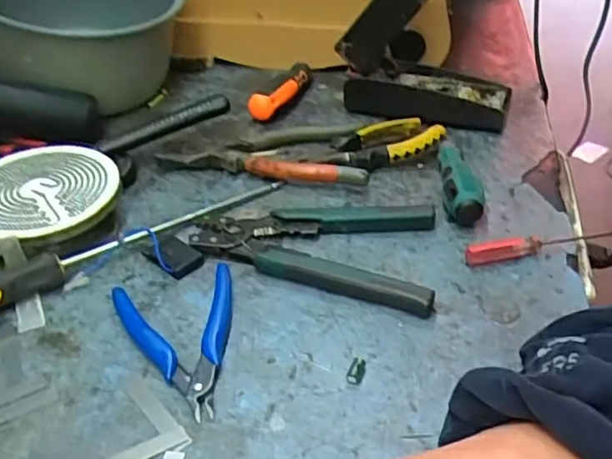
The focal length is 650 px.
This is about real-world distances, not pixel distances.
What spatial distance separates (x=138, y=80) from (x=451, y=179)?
343 millimetres

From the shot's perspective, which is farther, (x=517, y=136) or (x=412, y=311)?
(x=517, y=136)

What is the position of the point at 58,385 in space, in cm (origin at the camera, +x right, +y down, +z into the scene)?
(-15.0, 9.5, 39.3)

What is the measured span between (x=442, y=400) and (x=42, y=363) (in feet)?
0.81

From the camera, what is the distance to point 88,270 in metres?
0.48

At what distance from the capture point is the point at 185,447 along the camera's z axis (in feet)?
1.17

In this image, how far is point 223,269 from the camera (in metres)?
0.47

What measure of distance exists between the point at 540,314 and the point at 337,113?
33.9cm

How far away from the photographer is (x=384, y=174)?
577mm

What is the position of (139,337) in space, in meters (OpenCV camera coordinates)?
(-0.105, 0.068, 0.411)

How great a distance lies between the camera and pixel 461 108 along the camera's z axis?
0.64m

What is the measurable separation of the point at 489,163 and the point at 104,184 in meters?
0.33

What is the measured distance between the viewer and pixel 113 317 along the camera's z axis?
43.7 centimetres

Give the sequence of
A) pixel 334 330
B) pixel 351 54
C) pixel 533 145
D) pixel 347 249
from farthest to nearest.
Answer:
pixel 351 54, pixel 533 145, pixel 347 249, pixel 334 330

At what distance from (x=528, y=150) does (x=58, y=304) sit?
425mm

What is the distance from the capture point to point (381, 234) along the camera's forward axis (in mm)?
508

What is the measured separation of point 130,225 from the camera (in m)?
0.52

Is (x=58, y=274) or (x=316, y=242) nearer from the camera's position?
(x=58, y=274)

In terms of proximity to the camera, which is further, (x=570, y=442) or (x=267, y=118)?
(x=267, y=118)

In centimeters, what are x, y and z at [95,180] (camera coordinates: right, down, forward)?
(-16.3, -3.8, 50.6)

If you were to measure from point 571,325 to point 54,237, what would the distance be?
0.35 m

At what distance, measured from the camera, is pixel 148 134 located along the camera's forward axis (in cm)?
60.1

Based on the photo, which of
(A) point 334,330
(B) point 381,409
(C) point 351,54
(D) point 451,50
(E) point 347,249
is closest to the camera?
(B) point 381,409
